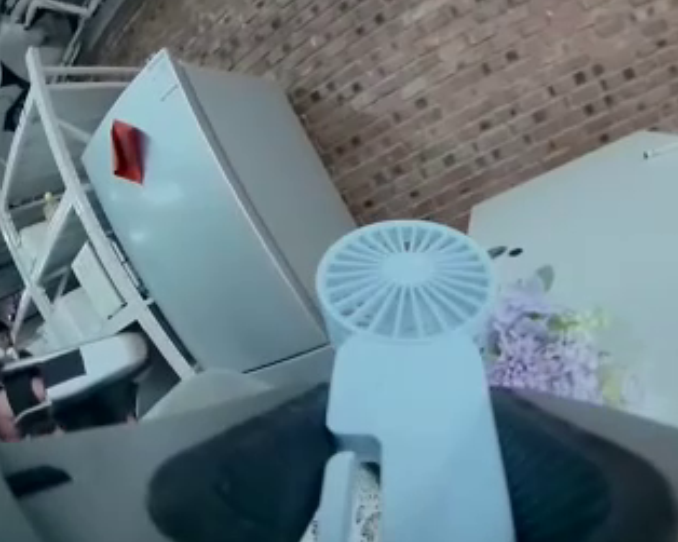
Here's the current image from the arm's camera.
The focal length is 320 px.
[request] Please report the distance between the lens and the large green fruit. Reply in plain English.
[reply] I can't tell, because I don't see any large green fruit.
[request] Do you have the light blue fan in sight?
[reply] Yes
[request] which one closer to camera, the surface at (549,109) or the surface at (553,331)? Reply in plain English.
[reply] Between the surface at (549,109) and the surface at (553,331), the one more in the foreground is the surface at (553,331).
[request] the surface at (391,260) vs the surface at (316,137), which is further away
Reply in plain English.
[reply] For the surface at (391,260) versus the surface at (316,137), the deeper object is the surface at (316,137).
